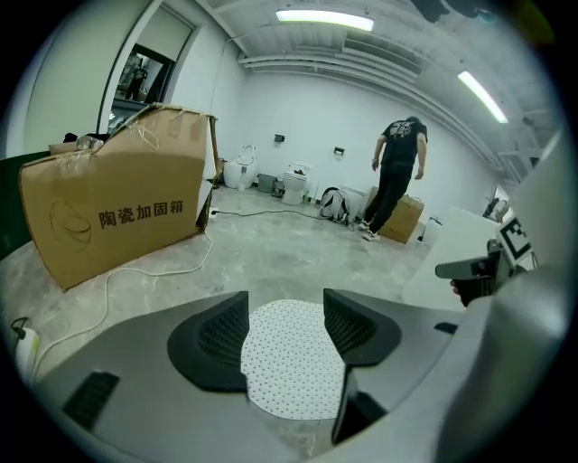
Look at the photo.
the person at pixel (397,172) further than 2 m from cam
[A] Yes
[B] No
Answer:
B
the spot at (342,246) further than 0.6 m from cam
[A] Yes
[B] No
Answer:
A
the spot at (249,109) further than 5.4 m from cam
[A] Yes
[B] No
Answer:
B
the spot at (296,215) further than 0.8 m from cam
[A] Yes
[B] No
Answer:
A
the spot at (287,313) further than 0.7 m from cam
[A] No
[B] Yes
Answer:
A
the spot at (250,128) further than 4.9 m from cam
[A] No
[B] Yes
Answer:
A
